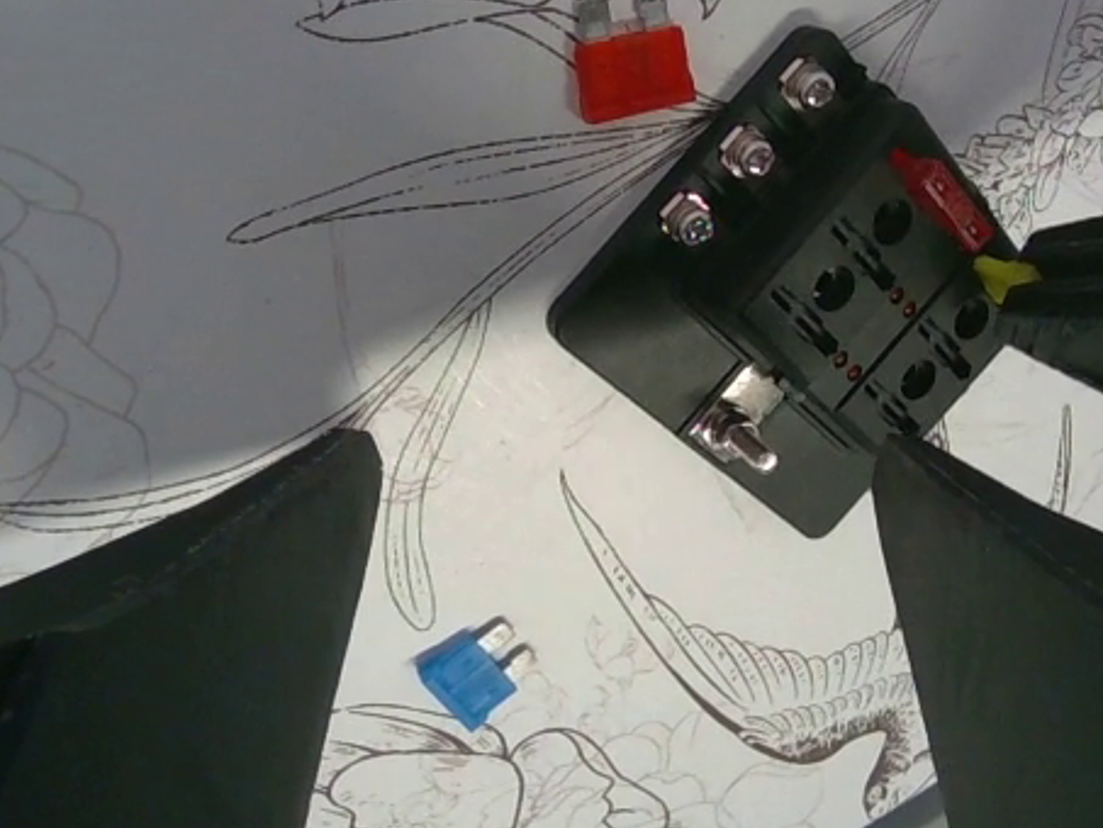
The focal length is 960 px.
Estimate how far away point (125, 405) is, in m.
0.143
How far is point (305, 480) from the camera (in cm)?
11.7
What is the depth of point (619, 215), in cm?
16.3
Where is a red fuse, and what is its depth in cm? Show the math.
Location: (629, 64)
Edges: (574, 64), (683, 39)
Span in the image = √((683 − 574)² + (64 − 39)²) = 112 px
Real span ≈ 1.9 cm
Distance from the camera = focal length × real span / span in the image = 960 × 1.9 / 112 = 16.3 cm
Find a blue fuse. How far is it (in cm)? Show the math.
Location: (473, 668)
Edges: (440, 701), (511, 630)
Span in the image = √((511 − 440)² + (701 − 630)²) = 100 px
Real span ≈ 1.9 cm
Distance from the camera = focal length × real span / span in the image = 960 × 1.9 / 100 = 18.2 cm
